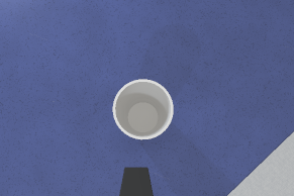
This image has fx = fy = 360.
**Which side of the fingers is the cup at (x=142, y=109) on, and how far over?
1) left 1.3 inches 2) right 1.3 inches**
2)

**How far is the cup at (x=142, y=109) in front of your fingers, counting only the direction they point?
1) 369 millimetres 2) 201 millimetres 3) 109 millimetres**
1)

